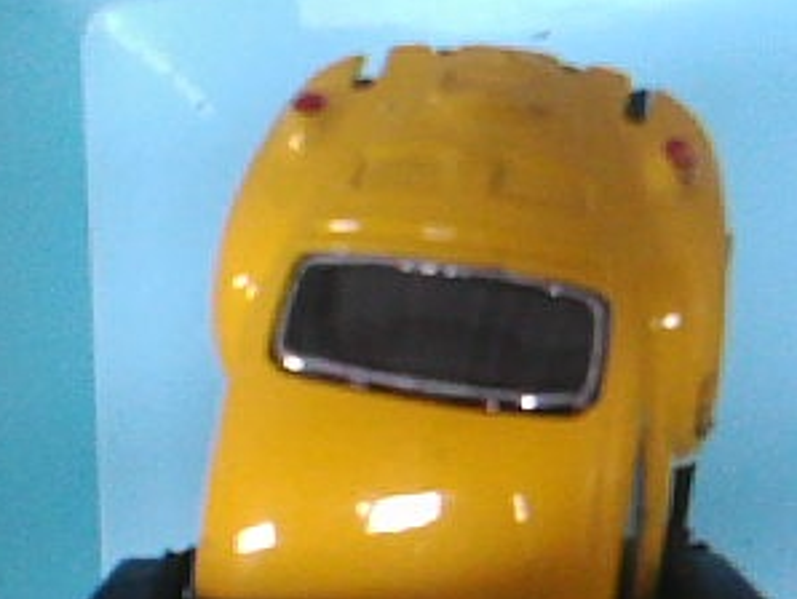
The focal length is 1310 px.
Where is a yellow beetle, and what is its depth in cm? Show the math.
Location: (477, 250)
Opposite edges: (204, 518), (661, 551)
Apparent size = sqrt((661 - 204)^2 + (551 - 518)^2) = 458 px
True size ≈ 3.8 cm
Depth = focal length * true size / apparent size = 1310 * 3.8 / 458 = 10.9 cm
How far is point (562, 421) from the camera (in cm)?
10.4
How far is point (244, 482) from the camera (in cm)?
10.7
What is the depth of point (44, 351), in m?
0.296
